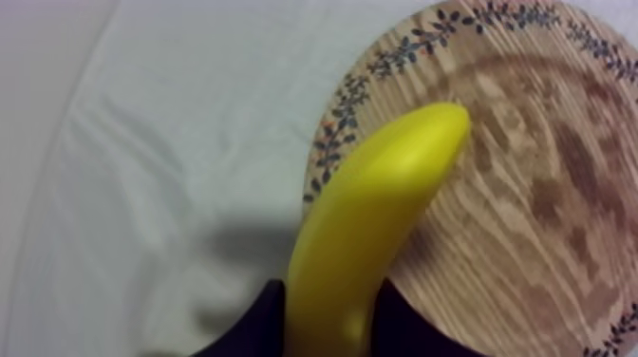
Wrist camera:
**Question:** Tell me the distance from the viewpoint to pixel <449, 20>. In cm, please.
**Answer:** 24.7 cm

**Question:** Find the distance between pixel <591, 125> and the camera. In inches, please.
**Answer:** 8.8 in

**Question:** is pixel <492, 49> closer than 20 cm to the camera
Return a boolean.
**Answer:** false

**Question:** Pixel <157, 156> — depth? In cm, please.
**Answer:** 33.0 cm

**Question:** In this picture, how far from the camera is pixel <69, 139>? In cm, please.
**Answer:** 33.0 cm

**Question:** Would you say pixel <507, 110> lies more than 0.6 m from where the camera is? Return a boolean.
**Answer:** false

